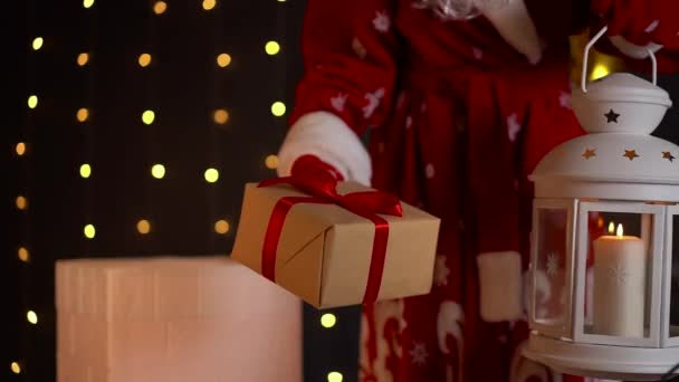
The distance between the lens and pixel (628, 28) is 1.63 m.
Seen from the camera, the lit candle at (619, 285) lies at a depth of 1.61 m.
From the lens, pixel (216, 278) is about 2.12 m away.
